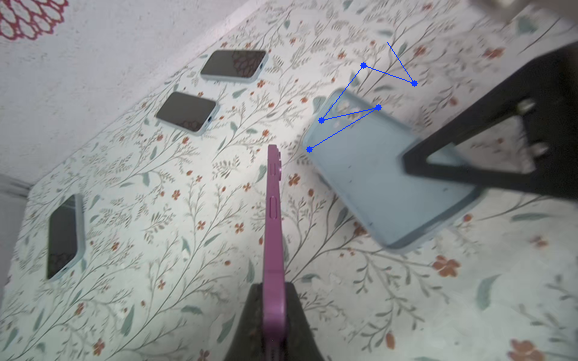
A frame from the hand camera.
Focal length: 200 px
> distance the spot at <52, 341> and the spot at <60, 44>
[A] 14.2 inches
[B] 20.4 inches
[B]
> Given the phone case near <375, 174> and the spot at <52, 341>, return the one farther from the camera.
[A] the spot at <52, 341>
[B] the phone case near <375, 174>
[A]
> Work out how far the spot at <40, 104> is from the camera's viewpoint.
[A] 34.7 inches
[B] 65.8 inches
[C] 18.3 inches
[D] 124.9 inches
[C]
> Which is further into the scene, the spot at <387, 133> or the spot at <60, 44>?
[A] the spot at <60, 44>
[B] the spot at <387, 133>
[A]
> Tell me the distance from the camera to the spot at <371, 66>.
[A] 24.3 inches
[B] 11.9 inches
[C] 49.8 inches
[B]
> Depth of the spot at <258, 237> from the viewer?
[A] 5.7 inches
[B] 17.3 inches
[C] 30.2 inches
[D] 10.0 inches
[D]
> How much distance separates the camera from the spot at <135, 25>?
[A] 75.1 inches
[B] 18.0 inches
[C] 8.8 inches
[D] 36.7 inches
[B]
